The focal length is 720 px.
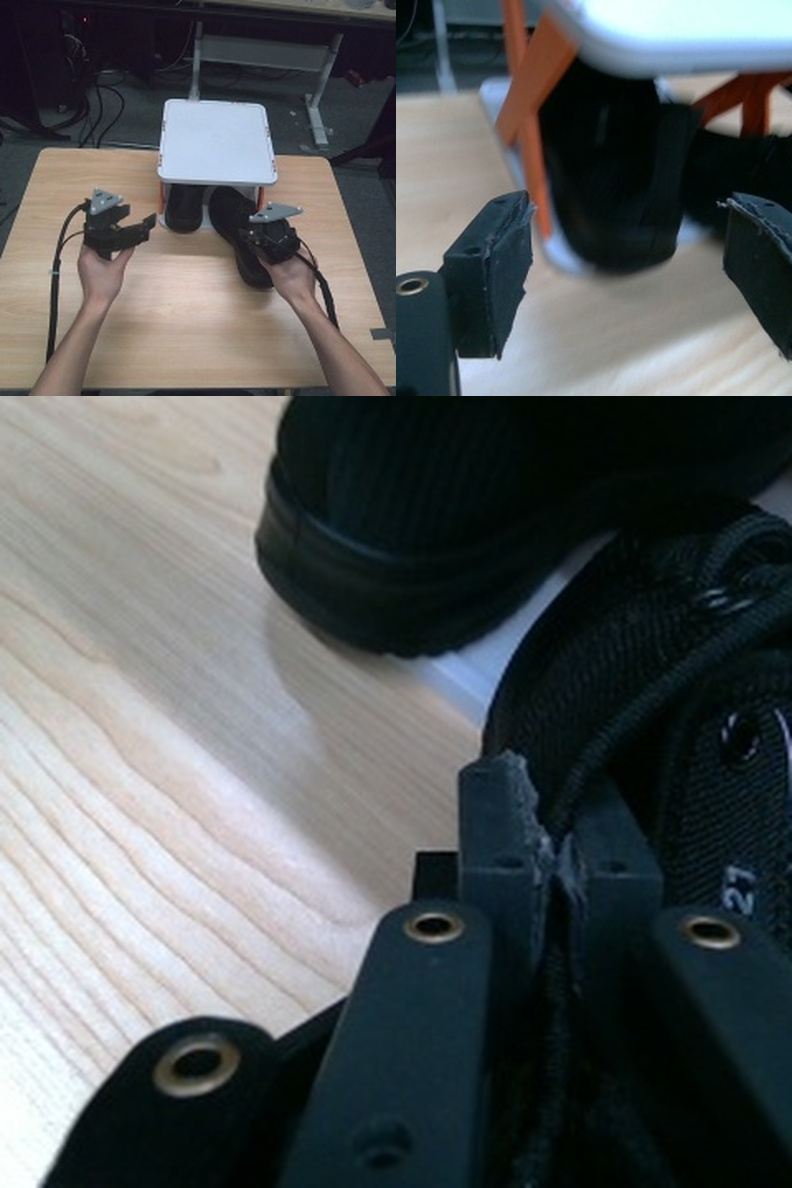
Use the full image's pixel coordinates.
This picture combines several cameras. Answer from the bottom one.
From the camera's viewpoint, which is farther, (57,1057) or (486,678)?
(486,678)

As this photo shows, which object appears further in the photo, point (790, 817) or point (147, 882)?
point (147, 882)

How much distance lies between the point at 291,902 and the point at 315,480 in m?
0.117

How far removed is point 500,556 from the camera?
0.737ft

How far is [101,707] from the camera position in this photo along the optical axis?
241 mm

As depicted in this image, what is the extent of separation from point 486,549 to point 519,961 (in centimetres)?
16.8

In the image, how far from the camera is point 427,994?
65mm

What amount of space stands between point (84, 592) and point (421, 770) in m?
0.138

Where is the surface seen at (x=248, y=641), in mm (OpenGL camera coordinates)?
(-50, 52, -257)

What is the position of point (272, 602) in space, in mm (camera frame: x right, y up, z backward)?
(-44, 69, -266)

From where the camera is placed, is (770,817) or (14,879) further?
(14,879)

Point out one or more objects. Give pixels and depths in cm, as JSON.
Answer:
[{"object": "black shoe", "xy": [747, 793], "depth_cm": 10.7}]

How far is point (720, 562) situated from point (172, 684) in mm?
186

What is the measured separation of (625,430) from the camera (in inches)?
8.85

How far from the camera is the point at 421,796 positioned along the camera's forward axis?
228 mm

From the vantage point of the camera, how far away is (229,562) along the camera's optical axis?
27.6cm

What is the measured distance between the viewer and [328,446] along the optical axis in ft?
0.622

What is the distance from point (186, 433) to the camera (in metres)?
0.312
